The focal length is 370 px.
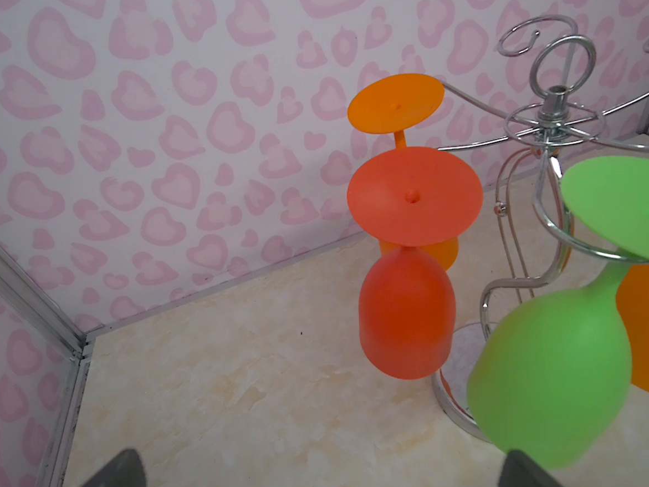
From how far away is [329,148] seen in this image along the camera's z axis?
0.63m

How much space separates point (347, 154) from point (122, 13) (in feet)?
1.19

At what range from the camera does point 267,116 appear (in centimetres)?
57.5

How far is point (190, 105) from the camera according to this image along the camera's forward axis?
537 millimetres

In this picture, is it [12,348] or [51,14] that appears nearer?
[51,14]

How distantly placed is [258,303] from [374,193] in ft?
1.49

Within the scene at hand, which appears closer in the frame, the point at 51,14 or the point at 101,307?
the point at 51,14

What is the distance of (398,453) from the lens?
1.383ft

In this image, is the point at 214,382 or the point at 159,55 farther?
the point at 214,382

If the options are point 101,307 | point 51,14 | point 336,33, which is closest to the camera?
point 51,14

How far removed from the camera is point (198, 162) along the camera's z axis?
1.909 ft

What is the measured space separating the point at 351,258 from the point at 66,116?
1.530 ft

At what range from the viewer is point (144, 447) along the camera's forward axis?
488mm

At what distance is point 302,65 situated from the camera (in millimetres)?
551

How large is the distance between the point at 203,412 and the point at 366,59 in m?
0.53

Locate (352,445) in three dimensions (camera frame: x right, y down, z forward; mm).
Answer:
(33, 227, 438)

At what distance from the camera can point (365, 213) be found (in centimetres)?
21.4

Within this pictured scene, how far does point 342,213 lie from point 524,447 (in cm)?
50.7

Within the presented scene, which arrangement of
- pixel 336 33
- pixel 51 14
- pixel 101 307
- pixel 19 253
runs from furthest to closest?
pixel 101 307
pixel 19 253
pixel 336 33
pixel 51 14

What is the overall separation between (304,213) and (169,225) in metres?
0.23

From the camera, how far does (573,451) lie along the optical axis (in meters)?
0.23

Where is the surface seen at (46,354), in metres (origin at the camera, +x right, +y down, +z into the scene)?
(-0.482, 0.180, 0.625)

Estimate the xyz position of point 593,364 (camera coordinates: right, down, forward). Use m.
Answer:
(0.146, 0.062, 0.203)
